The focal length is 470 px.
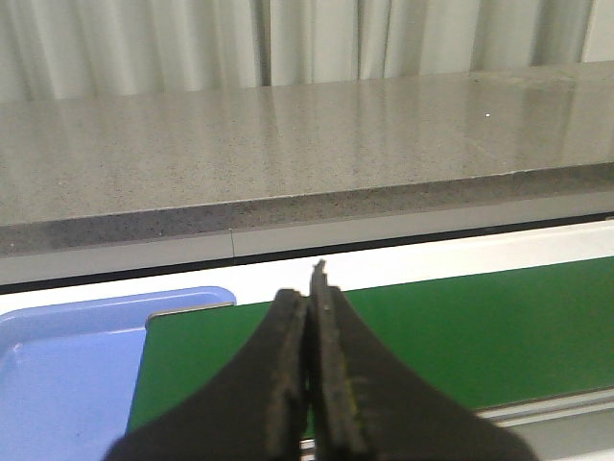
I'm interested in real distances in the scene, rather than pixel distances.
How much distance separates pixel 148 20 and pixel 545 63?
101.9cm

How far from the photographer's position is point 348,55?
3.811ft

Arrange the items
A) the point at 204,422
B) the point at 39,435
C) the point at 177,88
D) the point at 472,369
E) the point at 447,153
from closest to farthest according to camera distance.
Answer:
1. the point at 204,422
2. the point at 472,369
3. the point at 39,435
4. the point at 447,153
5. the point at 177,88

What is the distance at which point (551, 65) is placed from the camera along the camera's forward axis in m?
1.234

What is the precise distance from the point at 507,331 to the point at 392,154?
360mm

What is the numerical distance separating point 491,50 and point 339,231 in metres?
0.883

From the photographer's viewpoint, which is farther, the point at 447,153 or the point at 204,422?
the point at 447,153

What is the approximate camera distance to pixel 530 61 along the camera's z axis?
126.2 centimetres

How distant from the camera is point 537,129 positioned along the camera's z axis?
0.749 meters

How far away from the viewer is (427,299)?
0.438m

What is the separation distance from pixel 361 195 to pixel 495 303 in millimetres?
229

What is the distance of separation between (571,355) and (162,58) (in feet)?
3.454

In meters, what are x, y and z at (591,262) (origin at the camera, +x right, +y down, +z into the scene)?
(0.273, 0.051, 0.456)

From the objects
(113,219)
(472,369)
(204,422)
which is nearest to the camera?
(204,422)

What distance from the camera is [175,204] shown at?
0.582m

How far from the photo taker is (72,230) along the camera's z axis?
1.856ft

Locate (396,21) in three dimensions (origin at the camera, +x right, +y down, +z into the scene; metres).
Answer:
(0.214, -0.451, 1.140)

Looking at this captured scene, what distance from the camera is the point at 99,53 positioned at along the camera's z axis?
3.605 ft

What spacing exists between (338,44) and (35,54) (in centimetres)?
69.4

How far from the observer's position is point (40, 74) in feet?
3.594

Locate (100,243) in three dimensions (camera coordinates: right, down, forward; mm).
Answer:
(-255, 42, 580)

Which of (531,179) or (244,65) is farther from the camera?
(244,65)

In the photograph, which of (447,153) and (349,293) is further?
(447,153)
